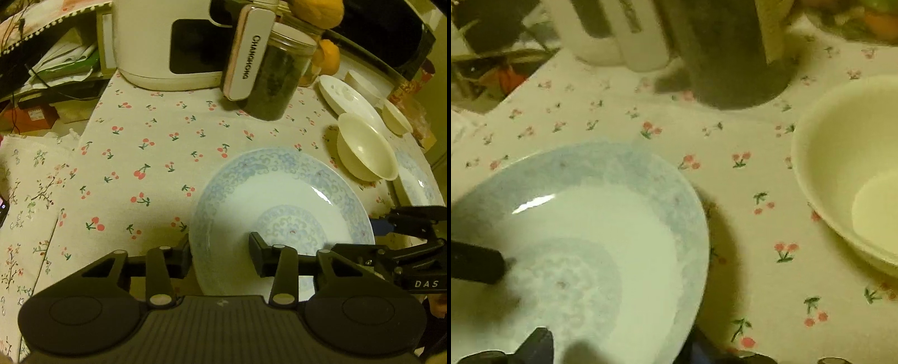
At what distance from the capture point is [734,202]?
0.683 ft

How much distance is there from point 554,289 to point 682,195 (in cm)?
7.7

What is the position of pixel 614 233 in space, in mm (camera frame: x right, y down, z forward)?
(-30, 26, 201)

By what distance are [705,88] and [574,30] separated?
14.4cm

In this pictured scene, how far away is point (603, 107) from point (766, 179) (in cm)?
14.7

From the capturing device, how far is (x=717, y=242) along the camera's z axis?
192 millimetres

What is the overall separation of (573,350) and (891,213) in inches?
6.30

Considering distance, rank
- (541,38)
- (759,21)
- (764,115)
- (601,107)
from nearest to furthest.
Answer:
(759,21) → (764,115) → (601,107) → (541,38)

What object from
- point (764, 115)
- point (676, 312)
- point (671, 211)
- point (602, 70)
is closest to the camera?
point (676, 312)

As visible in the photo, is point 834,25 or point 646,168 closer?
point 646,168

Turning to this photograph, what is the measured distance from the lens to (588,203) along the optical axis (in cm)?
22.0

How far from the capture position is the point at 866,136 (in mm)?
187

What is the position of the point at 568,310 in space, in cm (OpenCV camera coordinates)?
(-4.8, 5.8, 17.6)

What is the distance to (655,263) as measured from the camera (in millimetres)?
181

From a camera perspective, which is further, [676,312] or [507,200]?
[507,200]

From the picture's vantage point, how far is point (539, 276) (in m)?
0.194

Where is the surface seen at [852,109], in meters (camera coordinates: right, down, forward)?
(0.086, -0.037, 0.183)

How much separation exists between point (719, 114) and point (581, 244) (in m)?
0.125

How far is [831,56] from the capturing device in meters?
0.284

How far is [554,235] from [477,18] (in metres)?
0.858

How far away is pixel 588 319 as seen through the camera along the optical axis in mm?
170

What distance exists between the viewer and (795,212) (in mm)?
194

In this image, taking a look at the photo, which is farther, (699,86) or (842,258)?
(699,86)
